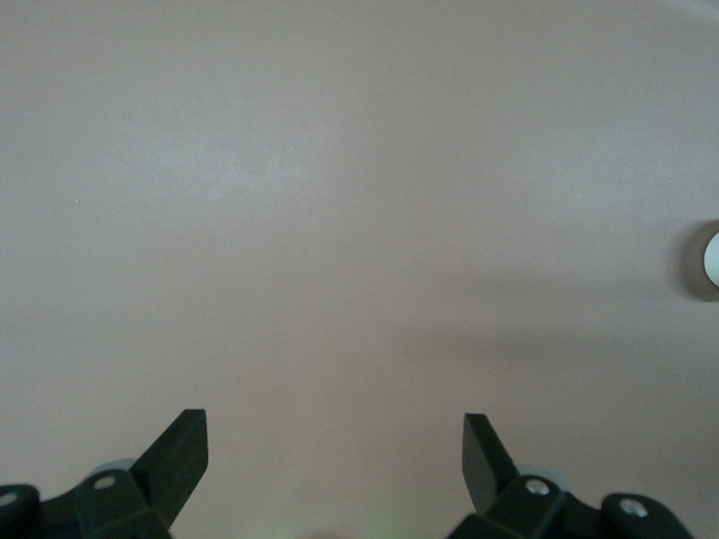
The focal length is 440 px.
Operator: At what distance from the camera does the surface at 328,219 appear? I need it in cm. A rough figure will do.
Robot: 63 centimetres
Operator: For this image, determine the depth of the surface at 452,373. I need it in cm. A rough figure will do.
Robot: 65 centimetres
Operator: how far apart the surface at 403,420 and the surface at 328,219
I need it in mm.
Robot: 324 millimetres
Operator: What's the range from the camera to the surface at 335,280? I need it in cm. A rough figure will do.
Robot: 64 centimetres
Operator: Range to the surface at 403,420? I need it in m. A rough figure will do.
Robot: 0.66 metres
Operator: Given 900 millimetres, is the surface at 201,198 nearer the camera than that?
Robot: yes
